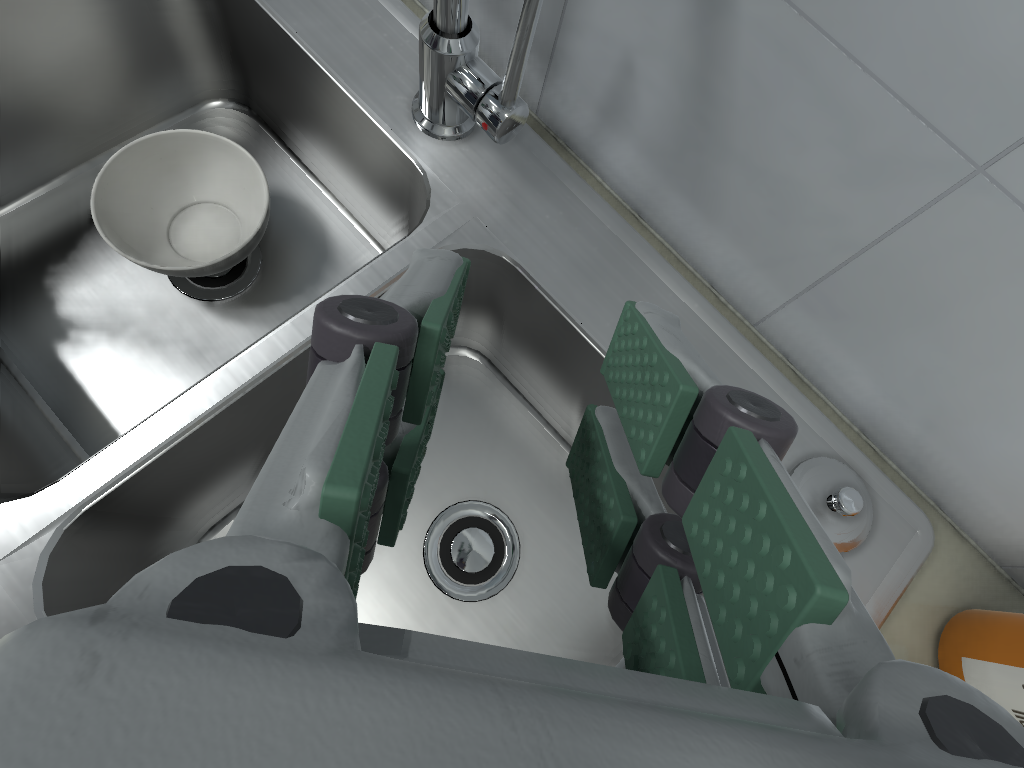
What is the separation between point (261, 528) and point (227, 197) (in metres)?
0.62

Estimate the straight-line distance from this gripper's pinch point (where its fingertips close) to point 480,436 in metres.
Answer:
0.43

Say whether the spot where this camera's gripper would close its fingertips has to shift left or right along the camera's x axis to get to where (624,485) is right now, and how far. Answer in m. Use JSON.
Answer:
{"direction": "right", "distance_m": 0.021}

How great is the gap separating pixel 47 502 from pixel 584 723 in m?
0.41

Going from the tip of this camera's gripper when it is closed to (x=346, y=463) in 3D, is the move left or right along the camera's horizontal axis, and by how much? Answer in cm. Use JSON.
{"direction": "left", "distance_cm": 1.9}

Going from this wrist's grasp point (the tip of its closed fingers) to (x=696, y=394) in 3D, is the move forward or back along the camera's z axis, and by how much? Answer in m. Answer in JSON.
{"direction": "back", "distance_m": 0.033}

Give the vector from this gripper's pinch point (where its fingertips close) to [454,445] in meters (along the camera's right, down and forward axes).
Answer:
(-0.059, 0.056, 0.418)

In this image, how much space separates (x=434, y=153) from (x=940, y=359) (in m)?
0.38

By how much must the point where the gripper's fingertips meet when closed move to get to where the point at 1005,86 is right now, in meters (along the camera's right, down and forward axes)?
(0.206, -0.130, 0.106)

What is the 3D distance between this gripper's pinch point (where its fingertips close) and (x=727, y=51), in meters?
0.29

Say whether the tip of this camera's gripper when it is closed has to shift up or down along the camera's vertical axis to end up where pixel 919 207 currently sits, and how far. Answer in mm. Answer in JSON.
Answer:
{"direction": "up", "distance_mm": 97}

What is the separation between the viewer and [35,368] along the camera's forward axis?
0.51m

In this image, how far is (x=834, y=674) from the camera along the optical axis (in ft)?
0.18

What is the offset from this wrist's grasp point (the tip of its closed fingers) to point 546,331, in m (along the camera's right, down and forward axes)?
(0.025, -0.047, 0.322)

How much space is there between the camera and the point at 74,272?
0.54m

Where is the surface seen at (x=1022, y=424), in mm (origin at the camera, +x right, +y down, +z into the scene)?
(301, 24, 327)

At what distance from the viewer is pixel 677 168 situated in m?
0.39

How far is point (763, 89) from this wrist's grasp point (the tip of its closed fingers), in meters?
0.29

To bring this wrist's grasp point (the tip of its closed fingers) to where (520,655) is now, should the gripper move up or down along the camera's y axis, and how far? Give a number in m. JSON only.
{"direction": "down", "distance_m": 0.017}

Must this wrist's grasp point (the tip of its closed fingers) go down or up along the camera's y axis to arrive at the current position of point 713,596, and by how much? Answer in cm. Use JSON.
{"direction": "down", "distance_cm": 2.5}
